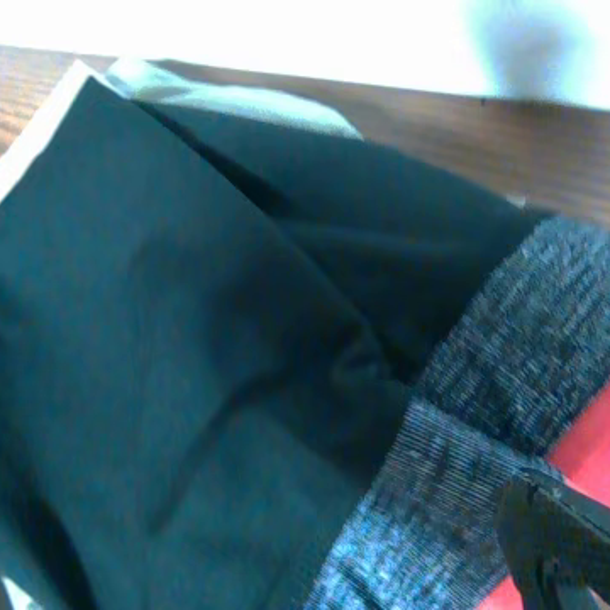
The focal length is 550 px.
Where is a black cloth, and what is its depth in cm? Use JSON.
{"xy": [222, 270], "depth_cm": 21.3}
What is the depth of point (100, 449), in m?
0.215
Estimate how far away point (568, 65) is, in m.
0.239
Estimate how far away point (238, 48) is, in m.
0.308
